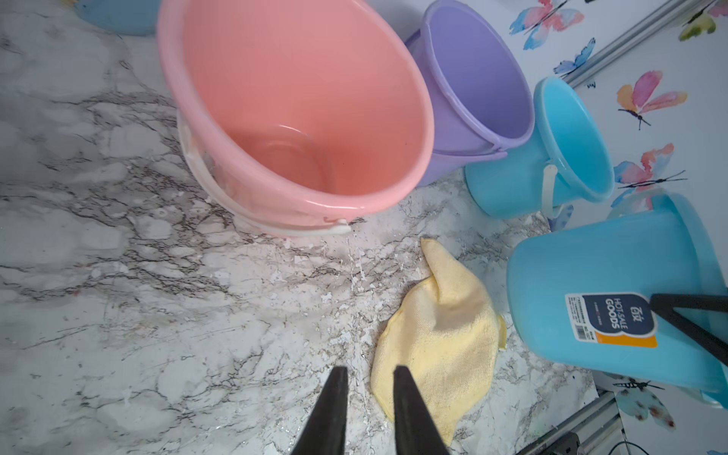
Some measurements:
[INFO] the pale yellow cloth at (437, 334) z-depth: 35 cm
[INFO] closer one (the light blue bucket at (611, 267), the surface at (564, 143)): the light blue bucket at (611, 267)
[INFO] the surface at (225, 431)/the surface at (574, 26) closer to camera: the surface at (225, 431)
[INFO] farther from viewpoint the surface at (172, 35) vs the surface at (594, 95): the surface at (594, 95)
[INFO] more distant of the surface at (330, 400) / the surface at (501, 186): the surface at (501, 186)
[INFO] line length the light blue bucket at (611, 267) to the pale yellow cloth at (437, 334): 20 cm
